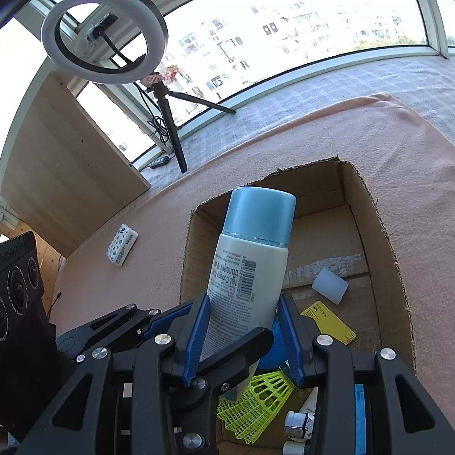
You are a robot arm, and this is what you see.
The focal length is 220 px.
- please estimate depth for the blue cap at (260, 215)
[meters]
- 0.113 m
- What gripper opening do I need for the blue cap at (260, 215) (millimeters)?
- 38 mm
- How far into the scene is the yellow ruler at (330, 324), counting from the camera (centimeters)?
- 16.6 cm
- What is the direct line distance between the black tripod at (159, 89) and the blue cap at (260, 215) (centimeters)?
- 39.3 cm
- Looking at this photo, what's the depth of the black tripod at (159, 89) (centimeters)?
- 32.0 cm
